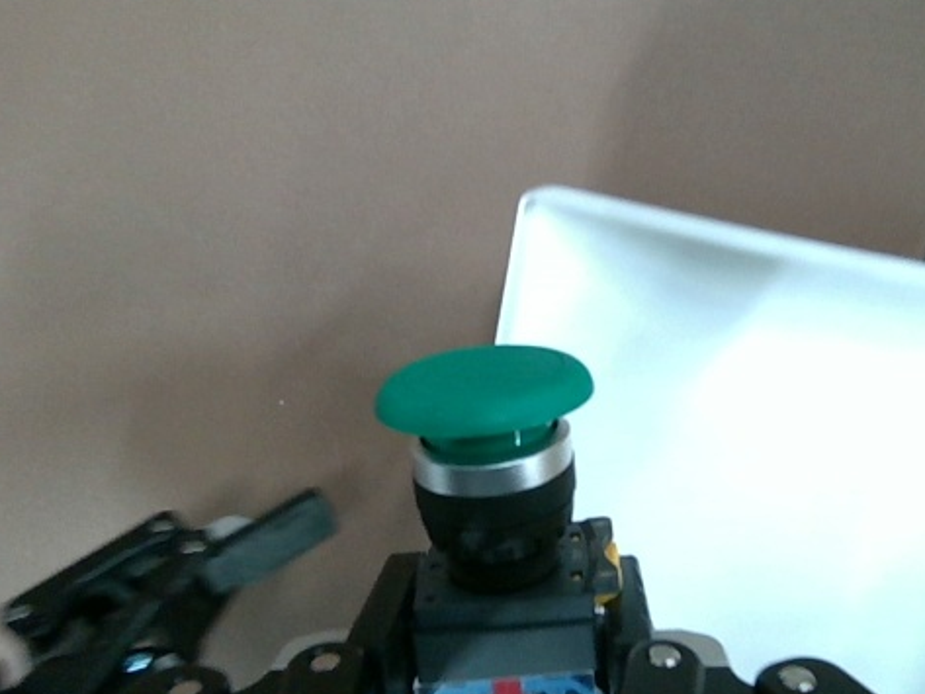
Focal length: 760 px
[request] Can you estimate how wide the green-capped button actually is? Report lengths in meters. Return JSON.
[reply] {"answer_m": 0.037}
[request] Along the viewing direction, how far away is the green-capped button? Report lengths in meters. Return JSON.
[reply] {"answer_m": 0.132}
